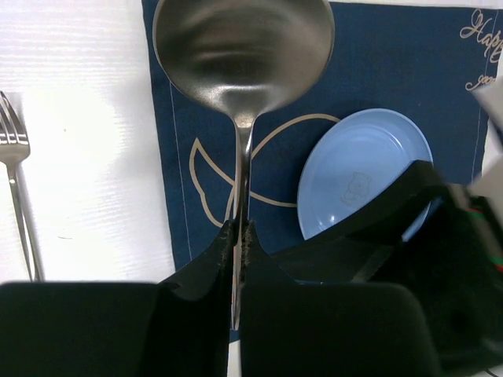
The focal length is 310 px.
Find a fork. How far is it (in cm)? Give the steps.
Pixel: (14, 144)
Opposite edges: (9, 103), (26, 267)
Size in pixels = sqrt((26 - 9)**2 + (267 - 103)**2) = 165 px
Actual size ~ 14.2 cm
Depth = focal length * actual size / size in pixels = 310 * 14.2 / 165 = 26.7 cm
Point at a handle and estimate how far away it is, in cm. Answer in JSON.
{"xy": [35, 272], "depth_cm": 27.8}
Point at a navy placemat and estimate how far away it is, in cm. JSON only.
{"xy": [413, 60], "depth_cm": 37.6}
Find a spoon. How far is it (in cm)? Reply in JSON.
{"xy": [244, 58], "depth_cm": 12.7}
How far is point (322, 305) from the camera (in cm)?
3.3
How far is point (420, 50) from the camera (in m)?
0.377
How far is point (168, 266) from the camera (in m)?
0.322
